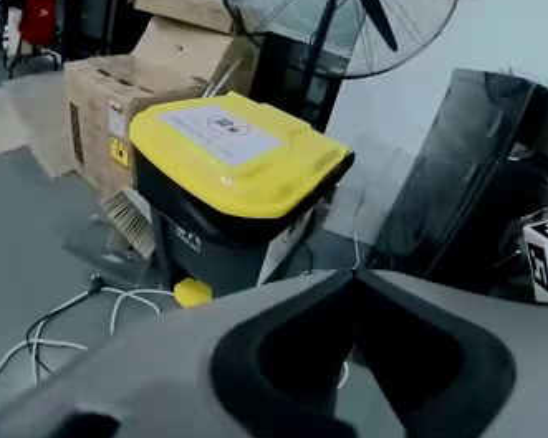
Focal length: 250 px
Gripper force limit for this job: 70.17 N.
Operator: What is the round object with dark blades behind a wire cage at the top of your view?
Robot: A fan
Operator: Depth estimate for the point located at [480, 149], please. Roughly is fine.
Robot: approximately 13 inches
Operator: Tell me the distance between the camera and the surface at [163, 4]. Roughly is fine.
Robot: approximately 31 inches
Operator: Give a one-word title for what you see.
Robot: Clutter
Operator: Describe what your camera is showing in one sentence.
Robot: A dark bin with a yellow lid stands on a grey floor among cardboard boxes, a broom, loose cables and a large fan, with part of the gripper in the foreground.
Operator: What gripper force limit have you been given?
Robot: My gripper force limit is 70.17 N.
